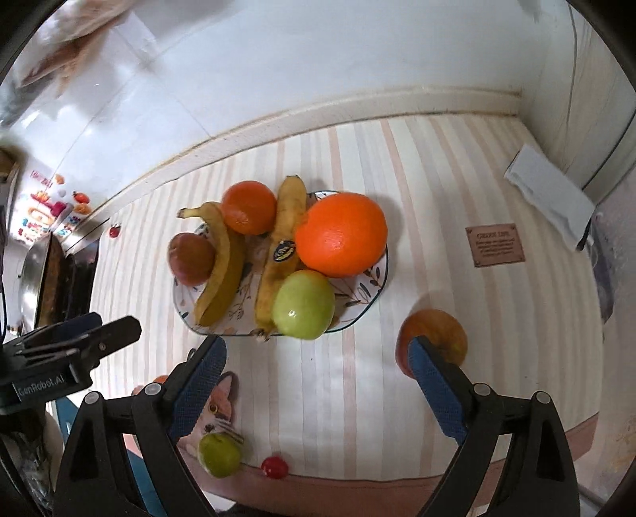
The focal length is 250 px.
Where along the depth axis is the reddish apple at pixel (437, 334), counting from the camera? about 174 millimetres
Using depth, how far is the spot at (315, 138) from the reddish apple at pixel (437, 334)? about 323 millimetres
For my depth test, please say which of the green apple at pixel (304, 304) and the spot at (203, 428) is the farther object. the spot at (203, 428)
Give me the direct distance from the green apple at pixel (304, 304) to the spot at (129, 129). about 432 millimetres
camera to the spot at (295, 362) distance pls about 255 millimetres
